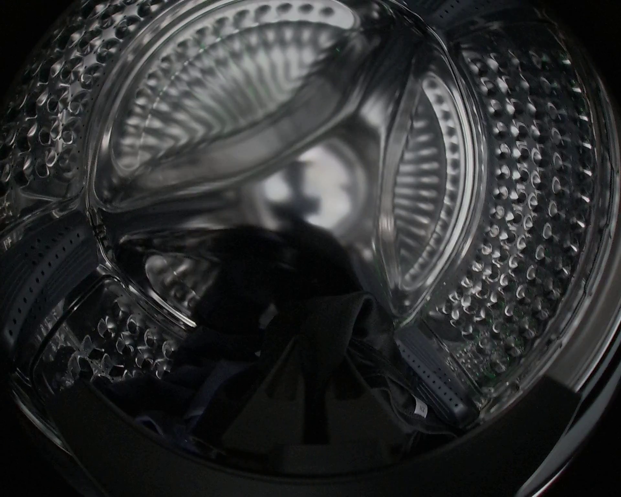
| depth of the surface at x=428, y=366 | 6 in |
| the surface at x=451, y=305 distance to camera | 8 in |
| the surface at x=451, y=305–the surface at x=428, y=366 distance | 4 in |
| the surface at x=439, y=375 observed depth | 6 in |
